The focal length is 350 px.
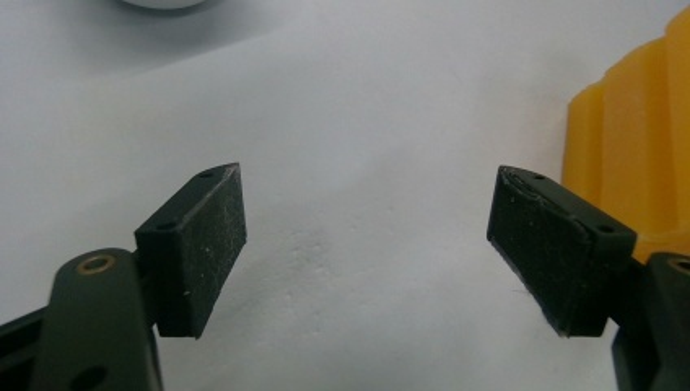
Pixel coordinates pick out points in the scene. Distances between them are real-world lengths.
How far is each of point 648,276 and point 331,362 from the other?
100mm

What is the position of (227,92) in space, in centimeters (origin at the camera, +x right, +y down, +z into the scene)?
(-5.6, -4.9, 16.9)

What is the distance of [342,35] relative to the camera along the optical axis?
0.198 metres

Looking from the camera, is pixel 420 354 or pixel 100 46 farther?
pixel 100 46

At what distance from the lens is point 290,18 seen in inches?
7.71

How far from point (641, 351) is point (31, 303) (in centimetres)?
17.2

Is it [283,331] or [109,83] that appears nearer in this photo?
[283,331]

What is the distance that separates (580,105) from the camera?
0.195 m

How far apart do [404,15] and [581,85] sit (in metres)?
0.118

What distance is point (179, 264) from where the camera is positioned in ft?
0.234

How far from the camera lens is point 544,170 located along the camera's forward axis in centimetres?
18.5

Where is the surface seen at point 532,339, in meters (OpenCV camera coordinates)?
(0.080, 0.061, 0.147)

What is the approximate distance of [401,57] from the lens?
0.199 meters

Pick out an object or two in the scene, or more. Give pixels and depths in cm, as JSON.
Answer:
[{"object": "ridged orange soap", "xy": [632, 147], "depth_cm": 14.7}]

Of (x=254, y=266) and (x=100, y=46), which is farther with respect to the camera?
(x=100, y=46)

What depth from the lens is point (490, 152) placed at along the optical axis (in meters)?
0.183

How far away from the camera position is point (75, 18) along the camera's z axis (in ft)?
0.559

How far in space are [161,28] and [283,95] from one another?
0.236 feet
